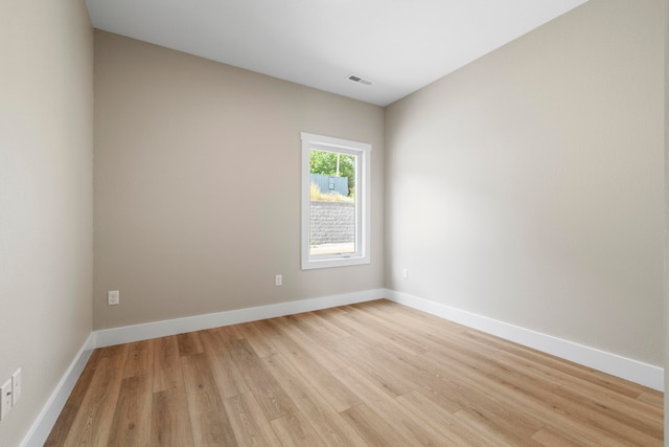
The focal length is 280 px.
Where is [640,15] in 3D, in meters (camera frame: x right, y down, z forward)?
(2.01, -1.37, 1.87)

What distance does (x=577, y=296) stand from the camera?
2.16 meters

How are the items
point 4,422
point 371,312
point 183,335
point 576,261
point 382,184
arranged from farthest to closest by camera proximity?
point 382,184 → point 371,312 → point 183,335 → point 576,261 → point 4,422

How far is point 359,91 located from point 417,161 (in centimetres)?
114

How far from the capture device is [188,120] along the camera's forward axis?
2.73 meters

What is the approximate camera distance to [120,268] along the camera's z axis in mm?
2455

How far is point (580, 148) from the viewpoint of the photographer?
2.13 meters

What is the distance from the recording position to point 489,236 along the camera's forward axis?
2721 mm

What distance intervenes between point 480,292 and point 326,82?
2.83 meters

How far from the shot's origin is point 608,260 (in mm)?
2012

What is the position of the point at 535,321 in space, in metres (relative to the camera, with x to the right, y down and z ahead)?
(1.70, 0.83, 2.40)

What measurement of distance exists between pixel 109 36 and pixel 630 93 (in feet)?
13.2

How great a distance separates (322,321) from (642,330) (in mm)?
2471

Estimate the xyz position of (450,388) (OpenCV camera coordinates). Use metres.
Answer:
(0.74, 1.05, 1.81)

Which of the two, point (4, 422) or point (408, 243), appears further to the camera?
point (408, 243)

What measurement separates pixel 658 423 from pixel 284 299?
9.41ft

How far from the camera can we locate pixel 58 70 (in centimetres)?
160

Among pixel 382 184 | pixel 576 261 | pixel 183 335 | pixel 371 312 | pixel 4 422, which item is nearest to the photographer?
pixel 4 422

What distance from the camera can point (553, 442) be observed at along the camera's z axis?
137cm

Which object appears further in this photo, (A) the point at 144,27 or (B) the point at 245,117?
(B) the point at 245,117

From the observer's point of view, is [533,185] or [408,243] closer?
[533,185]

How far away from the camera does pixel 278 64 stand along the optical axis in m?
2.92

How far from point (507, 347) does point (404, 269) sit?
1455 mm
